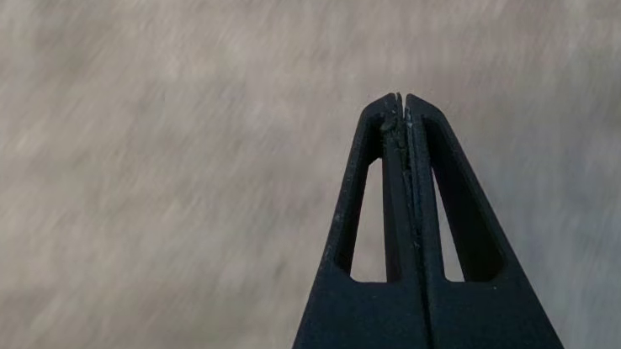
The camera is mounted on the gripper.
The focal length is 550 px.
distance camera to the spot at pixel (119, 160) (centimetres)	34.8
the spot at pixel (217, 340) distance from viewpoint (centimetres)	39.8
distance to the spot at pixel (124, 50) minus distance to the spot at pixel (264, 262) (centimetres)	-5.0
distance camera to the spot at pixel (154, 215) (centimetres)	36.1
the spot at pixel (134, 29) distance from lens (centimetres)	31.4
